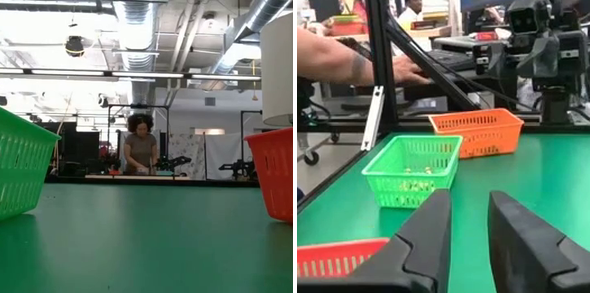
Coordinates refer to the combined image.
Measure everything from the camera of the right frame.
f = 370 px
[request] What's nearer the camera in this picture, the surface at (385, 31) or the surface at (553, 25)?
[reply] the surface at (553, 25)
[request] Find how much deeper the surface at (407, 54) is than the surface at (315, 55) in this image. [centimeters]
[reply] about 20.0 centimetres
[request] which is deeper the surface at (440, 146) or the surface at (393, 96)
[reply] the surface at (393, 96)
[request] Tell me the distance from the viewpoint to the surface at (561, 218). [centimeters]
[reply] about 50.6 centimetres
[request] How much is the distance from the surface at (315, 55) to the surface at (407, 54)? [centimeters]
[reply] about 25.0 centimetres
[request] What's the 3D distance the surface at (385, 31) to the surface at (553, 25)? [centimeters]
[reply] about 34.1 centimetres
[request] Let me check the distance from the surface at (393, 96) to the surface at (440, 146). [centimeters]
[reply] about 22.3 centimetres
